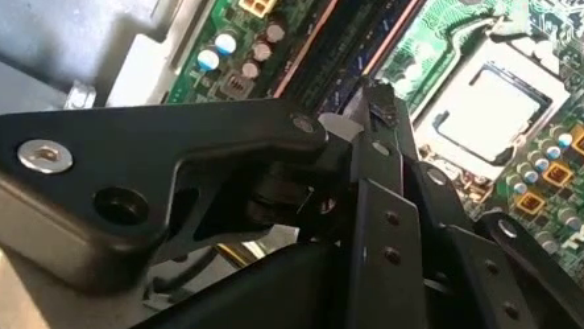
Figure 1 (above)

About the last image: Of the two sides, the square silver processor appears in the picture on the right.
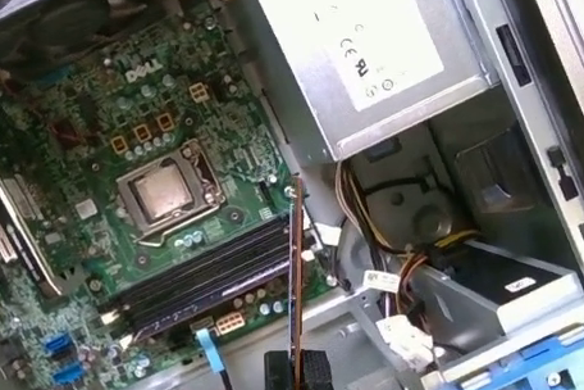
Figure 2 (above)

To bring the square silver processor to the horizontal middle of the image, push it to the right.
